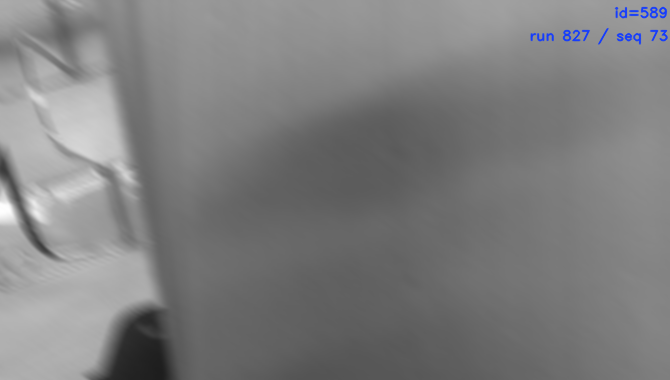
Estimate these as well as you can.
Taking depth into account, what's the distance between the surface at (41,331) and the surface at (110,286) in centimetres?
In the real scene, the surface at (41,331) and the surface at (110,286) are separated by 4.4 cm, point to point.
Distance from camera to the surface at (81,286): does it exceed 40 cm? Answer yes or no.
no
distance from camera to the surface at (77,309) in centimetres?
The surface at (77,309) sits 27.2 cm from the camera.
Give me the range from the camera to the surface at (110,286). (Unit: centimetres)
From the look of it, the surface at (110,286) is 27.6 cm from the camera.
